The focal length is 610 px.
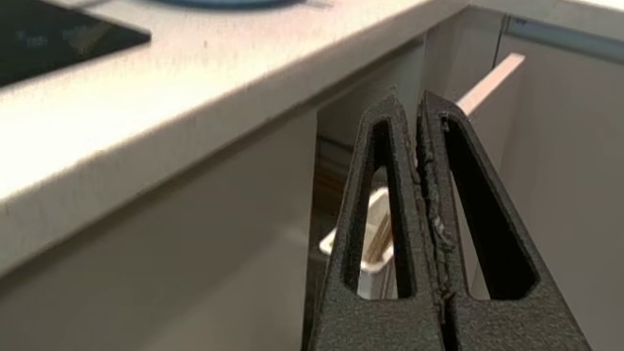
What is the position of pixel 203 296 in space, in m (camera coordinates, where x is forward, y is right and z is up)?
(0.529, -0.091, -0.101)

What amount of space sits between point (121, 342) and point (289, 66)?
0.236m

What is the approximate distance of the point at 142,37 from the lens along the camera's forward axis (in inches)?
18.51

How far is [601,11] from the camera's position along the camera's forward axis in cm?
72.7

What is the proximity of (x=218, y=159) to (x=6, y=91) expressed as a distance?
0.155 meters

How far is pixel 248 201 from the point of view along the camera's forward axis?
0.540 meters

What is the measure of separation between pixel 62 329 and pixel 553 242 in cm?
73.2

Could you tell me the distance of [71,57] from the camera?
424 millimetres

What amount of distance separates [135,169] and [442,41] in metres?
0.585

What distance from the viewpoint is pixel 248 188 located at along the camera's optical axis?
0.533m

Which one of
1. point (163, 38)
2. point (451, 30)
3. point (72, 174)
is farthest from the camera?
point (451, 30)

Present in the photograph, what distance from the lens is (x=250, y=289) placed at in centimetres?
59.6

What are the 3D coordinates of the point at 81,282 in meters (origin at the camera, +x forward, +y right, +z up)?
(0.404, -0.145, -0.067)

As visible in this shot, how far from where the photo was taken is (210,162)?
18.72 inches

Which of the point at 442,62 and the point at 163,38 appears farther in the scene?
the point at 442,62

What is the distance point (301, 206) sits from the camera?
634mm

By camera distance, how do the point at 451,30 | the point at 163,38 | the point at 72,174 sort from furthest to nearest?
1. the point at 451,30
2. the point at 163,38
3. the point at 72,174

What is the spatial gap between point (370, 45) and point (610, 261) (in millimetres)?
542

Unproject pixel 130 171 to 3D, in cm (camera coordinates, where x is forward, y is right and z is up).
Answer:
(36.1, -10.4, 0.3)

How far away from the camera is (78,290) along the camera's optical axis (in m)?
0.405

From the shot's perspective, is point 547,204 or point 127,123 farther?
point 547,204

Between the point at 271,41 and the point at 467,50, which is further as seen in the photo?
the point at 467,50

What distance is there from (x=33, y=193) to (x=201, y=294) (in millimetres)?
241
